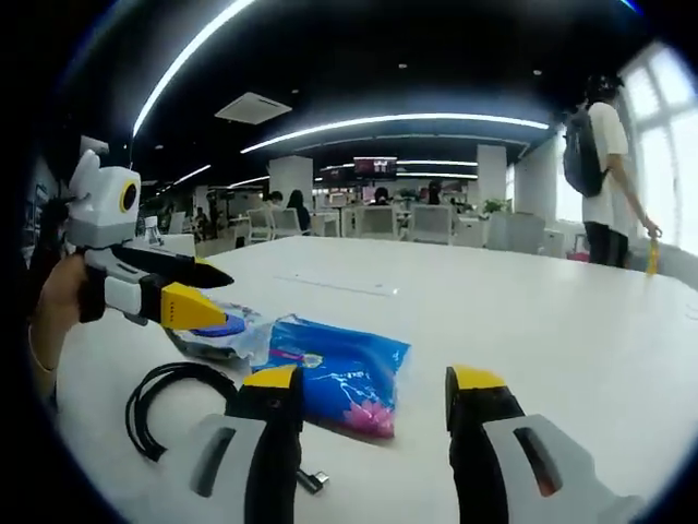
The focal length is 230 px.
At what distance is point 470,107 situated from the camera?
3.029 meters

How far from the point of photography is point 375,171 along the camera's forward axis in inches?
125.52

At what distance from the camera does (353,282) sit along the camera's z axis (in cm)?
49.5

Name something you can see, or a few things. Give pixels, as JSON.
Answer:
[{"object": "black cable", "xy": [173, 394]}]

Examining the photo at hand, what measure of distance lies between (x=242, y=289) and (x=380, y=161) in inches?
124.98

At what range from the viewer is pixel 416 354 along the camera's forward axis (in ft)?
0.829

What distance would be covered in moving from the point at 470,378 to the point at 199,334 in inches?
12.31

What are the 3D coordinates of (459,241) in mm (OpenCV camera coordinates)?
(1138, -318, 2791)

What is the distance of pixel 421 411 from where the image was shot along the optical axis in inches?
6.66

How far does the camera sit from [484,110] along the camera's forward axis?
119.68 inches

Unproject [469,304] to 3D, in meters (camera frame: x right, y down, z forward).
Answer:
(0.176, 0.067, 0.383)

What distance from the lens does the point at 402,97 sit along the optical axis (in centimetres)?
295.5

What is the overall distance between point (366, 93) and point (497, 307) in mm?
3712

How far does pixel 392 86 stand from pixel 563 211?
11.500 feet

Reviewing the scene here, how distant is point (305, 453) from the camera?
12.3 cm

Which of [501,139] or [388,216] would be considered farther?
[501,139]

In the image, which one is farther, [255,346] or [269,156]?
[269,156]

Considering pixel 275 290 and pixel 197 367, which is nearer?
pixel 197 367
